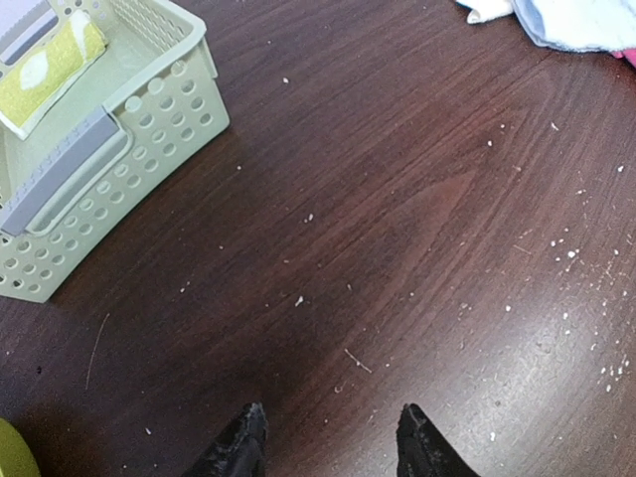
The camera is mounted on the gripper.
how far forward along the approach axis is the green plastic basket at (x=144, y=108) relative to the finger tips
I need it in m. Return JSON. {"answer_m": 0.096}
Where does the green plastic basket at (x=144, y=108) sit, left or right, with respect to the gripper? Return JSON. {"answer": "left"}
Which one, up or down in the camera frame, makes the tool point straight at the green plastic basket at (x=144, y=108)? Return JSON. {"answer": "up"}
